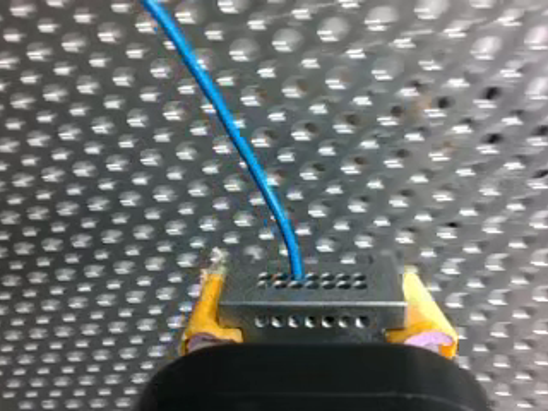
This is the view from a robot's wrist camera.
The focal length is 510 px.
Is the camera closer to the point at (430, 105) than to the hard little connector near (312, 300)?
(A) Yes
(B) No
B

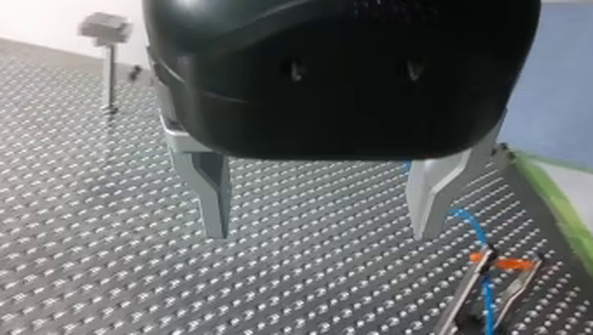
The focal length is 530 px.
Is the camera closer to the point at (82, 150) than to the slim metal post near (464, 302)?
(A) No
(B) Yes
A

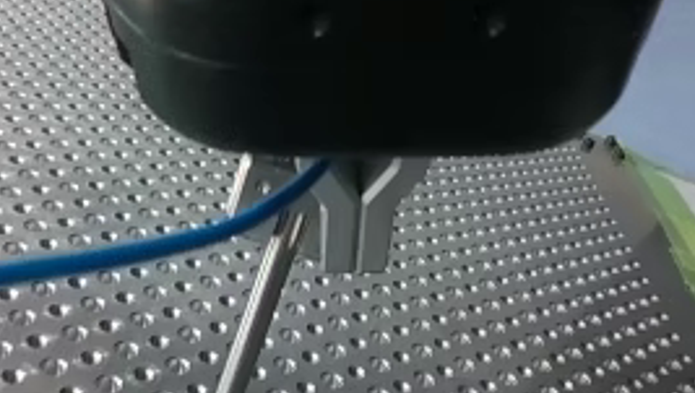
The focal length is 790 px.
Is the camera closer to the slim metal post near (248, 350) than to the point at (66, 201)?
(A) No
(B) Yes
B

